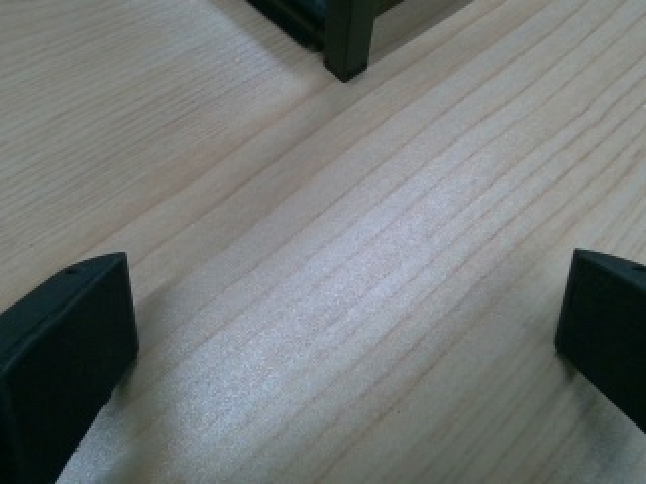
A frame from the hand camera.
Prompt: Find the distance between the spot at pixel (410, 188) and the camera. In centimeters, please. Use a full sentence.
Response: Seen from the camera, the spot at pixel (410, 188) lies at a depth of 13.4 cm.

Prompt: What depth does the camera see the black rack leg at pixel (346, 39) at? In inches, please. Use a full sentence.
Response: The distance between the lens and the black rack leg at pixel (346, 39) is 5.4 in.

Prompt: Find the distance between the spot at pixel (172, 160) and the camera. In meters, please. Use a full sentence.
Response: From the viewpoint of this photo, the spot at pixel (172, 160) is 0.133 m away.

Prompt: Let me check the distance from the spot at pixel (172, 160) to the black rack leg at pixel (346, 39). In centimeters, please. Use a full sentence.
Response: Taking depth into account, the spot at pixel (172, 160) and the black rack leg at pixel (346, 39) are 6.6 cm apart.

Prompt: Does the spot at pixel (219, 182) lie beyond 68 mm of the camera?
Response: Yes.

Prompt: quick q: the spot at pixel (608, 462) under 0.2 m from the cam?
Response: Yes.

